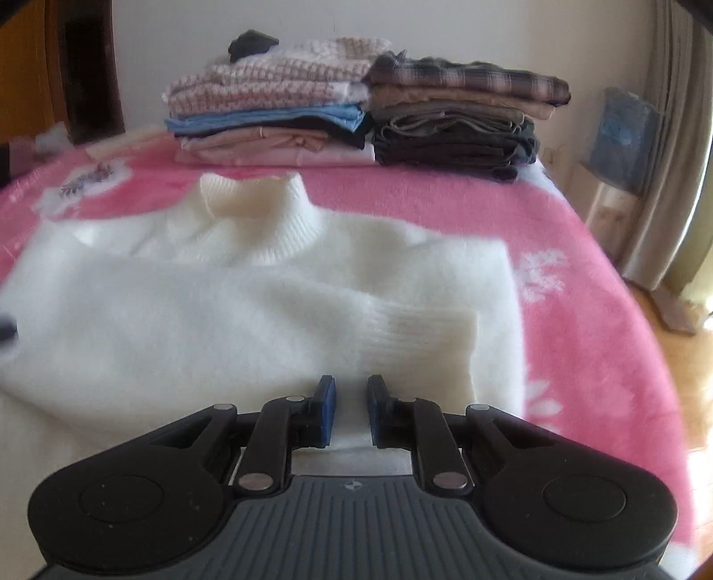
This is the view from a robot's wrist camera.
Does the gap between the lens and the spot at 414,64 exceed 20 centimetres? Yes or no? yes
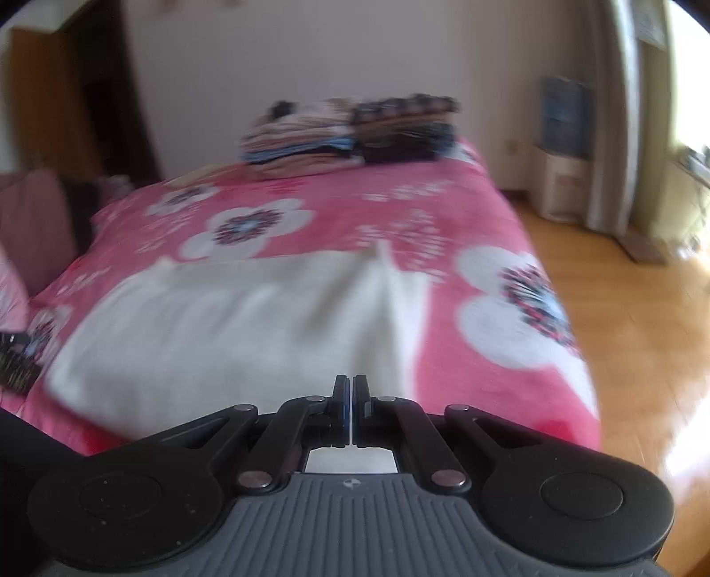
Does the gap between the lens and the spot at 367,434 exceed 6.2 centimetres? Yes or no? yes
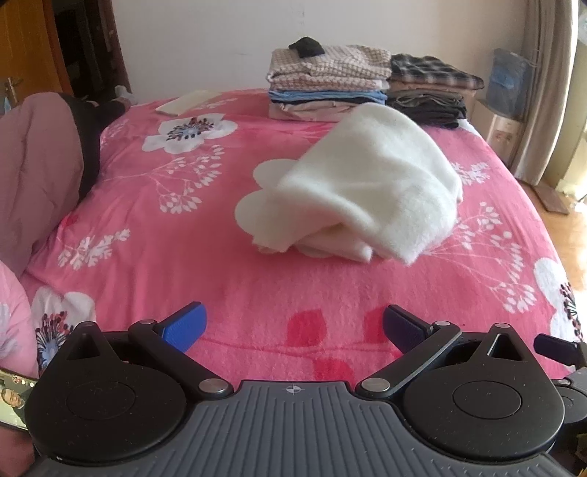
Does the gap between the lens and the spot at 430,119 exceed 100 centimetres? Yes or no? no
